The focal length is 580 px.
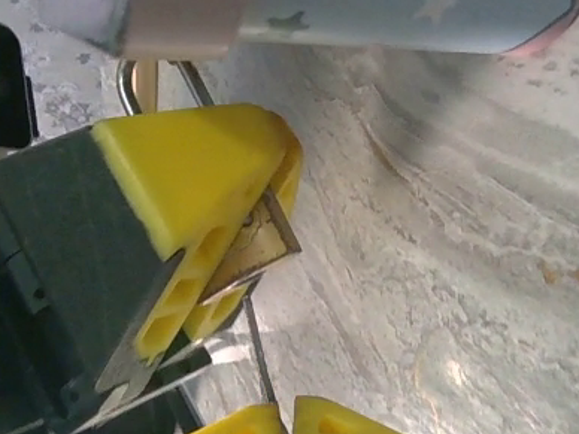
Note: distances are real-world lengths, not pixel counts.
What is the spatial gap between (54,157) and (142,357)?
0.05 meters

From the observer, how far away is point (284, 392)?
0.22m

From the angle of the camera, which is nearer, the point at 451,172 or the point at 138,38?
the point at 138,38

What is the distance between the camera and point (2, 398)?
0.14 metres

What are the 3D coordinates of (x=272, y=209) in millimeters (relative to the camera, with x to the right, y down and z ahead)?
(-4, -2, 142)

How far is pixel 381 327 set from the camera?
0.16 metres

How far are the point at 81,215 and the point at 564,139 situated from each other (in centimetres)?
9.7

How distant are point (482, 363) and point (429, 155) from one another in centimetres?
4.7

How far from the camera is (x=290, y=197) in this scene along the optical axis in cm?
15.9

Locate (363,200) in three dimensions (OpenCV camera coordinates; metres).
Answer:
(0.020, -0.005, 0.160)

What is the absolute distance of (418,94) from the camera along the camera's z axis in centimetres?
13.5

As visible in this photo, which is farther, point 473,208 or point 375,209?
point 375,209

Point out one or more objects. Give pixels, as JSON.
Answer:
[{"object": "key", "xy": [260, 369]}]

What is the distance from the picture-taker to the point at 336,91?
0.554ft

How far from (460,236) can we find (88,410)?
0.09 meters

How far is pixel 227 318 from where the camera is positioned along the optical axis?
17.1cm

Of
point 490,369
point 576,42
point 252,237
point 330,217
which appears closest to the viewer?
point 576,42

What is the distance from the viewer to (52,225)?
0.422 ft
